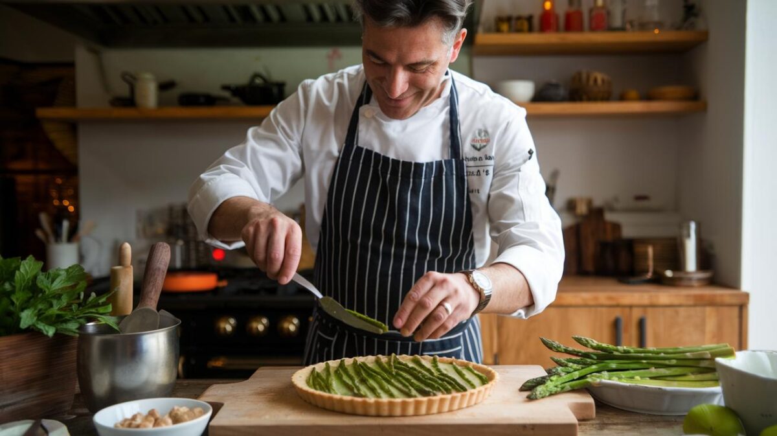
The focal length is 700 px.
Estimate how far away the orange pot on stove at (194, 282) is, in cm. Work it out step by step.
Endpoints: (164, 282), (226, 282)
Physical size ≈ 27.1 cm
Apparent size = 226 - 164 = 62 px
Distance from the camera = focal length * physical size / apparent size = 700 * 27.1 / 62 = 306.0 cm
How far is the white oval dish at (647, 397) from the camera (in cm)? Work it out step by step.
Endpoints: (592, 395), (723, 402)
Physical size ≈ 23.7 cm
Apparent size = sqrt((723 - 592)^2 + (402 - 395)^2) = 131 px
Distance from the camera = focal length * physical size / apparent size = 700 * 23.7 / 131 = 126.6 cm
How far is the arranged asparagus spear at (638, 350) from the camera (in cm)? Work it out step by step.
Endpoints: (577, 342), (733, 350)
Physical size ≈ 30.9 cm
Apparent size = sqrt((733 - 577)^2 + (350 - 342)^2) = 156 px
Distance from the camera = focal length * physical size / apparent size = 700 * 30.9 / 156 = 138.7 cm
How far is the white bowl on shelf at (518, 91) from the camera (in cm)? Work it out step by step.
Endpoints: (496, 90), (535, 90)
Physical size ≈ 18.3 cm
Apparent size = 535 - 496 = 39 px
Distance from the camera = focal length * physical size / apparent size = 700 * 18.3 / 39 = 328.5 cm
